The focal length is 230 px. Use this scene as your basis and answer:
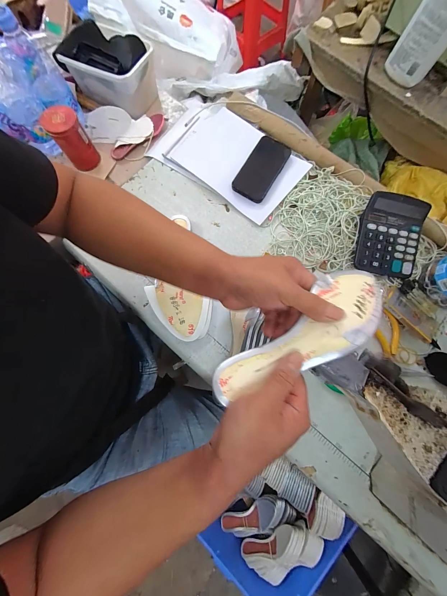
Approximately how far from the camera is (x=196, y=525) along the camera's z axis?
7.79 inches

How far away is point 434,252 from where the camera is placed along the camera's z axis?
457 millimetres

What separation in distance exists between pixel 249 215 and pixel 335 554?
3.720 ft

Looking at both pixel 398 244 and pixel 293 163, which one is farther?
pixel 293 163

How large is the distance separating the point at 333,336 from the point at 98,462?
441 millimetres

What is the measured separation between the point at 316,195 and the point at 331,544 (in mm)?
1127

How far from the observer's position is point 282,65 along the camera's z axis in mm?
904

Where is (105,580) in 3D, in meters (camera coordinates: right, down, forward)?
(-0.108, 0.257, 0.209)

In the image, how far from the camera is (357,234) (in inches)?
17.48

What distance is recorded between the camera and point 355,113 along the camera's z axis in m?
1.092

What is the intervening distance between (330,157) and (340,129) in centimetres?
83.9

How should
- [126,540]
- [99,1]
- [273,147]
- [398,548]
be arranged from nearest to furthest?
[126,540] < [398,548] < [273,147] < [99,1]

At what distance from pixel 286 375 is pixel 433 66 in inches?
37.53

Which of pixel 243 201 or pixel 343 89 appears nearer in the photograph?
pixel 243 201

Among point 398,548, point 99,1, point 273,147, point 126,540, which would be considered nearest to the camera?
point 126,540

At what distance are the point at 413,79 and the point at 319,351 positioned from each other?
871mm

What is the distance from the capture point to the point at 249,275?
0.237 m

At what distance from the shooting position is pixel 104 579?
20.9 centimetres

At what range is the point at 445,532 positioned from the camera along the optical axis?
25.7 centimetres

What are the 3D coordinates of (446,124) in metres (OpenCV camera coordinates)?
(0.617, -0.480, 0.634)

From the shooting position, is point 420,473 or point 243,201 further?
point 243,201

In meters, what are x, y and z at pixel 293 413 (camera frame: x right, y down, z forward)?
(0.067, 0.110, 0.219)

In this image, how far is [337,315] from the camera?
0.238m
